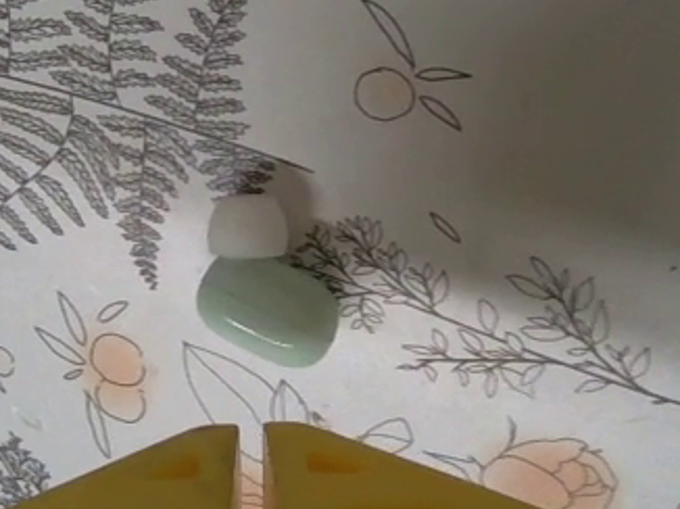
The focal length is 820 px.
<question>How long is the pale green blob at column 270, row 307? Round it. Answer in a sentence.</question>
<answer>It comes to about 2 cm.</answer>
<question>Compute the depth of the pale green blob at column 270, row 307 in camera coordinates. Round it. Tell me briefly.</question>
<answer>12 cm, roughly.</answer>
